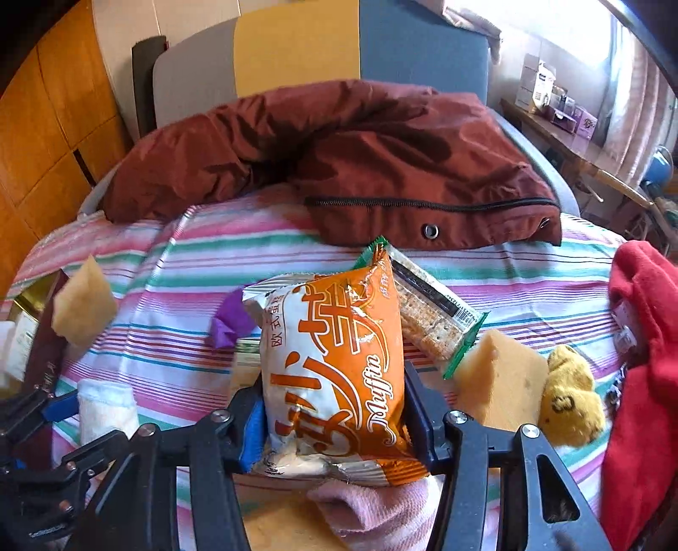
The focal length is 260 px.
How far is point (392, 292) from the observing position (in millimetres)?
102

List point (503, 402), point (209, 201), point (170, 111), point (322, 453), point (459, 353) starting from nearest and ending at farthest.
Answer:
point (322, 453) < point (503, 402) < point (459, 353) < point (209, 201) < point (170, 111)

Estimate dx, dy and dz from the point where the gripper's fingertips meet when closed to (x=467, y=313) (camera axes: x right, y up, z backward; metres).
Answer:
(0.090, 0.025, -0.038)

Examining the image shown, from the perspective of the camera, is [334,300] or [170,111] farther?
[170,111]

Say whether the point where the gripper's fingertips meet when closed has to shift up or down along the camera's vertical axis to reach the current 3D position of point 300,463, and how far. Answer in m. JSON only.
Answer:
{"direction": "down", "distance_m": 0.024}

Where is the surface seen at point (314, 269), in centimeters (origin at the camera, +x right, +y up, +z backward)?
(-1.9, 2.3, -21.7)

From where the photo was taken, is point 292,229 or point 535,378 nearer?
point 535,378

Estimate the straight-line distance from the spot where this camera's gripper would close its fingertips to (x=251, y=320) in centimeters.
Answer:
6.5

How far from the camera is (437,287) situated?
0.18m

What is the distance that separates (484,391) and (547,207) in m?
0.20

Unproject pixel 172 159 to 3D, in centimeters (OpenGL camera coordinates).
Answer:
(-17.6, 14.6, -20.6)

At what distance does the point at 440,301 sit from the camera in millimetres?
173

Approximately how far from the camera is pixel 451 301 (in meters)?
0.17

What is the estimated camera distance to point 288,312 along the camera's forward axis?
0.309 feet

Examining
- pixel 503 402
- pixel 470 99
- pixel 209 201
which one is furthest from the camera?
pixel 209 201

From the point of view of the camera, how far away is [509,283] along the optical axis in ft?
0.66

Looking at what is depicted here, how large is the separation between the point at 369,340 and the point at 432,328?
0.09m

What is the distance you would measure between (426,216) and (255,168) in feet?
0.66

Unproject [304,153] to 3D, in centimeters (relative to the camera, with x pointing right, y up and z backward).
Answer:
(-3.5, 15.2, -24.6)

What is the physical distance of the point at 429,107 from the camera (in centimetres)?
19.0

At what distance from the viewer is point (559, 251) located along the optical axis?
217 mm

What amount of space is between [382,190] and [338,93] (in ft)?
0.40

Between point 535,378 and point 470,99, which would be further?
point 470,99

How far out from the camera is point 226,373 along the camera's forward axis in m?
0.17

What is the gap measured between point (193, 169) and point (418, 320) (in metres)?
0.27

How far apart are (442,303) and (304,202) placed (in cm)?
15.9

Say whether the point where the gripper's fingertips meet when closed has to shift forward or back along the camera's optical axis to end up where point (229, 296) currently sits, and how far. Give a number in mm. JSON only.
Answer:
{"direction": "forward", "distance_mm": 33}
